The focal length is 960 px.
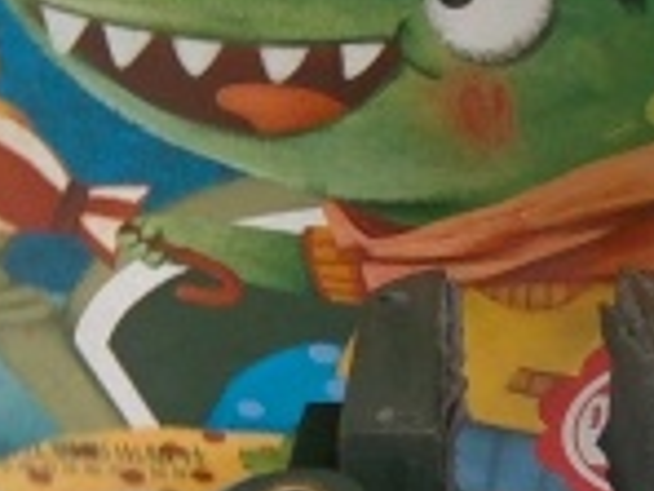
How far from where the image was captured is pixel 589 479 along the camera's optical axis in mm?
135

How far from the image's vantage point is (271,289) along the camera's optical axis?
0.124m

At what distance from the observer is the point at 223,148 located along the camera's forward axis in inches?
4.47

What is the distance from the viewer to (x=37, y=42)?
0.108m

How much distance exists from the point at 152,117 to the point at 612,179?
0.054 meters

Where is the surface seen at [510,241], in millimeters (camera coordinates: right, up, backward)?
(22, 1, -114)

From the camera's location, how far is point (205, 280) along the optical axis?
124 millimetres

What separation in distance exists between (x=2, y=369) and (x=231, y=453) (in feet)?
0.107

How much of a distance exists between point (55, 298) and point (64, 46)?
0.034 metres

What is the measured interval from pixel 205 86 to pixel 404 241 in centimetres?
3.0

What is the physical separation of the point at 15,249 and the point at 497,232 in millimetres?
59

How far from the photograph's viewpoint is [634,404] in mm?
87

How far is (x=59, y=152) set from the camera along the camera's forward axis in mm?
115

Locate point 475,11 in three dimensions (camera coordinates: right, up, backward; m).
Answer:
(0.016, 0.025, -0.102)

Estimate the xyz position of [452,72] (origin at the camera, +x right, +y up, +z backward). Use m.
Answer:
(0.014, 0.019, -0.106)

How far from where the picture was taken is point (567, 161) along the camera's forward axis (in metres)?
0.111

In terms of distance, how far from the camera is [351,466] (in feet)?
0.239
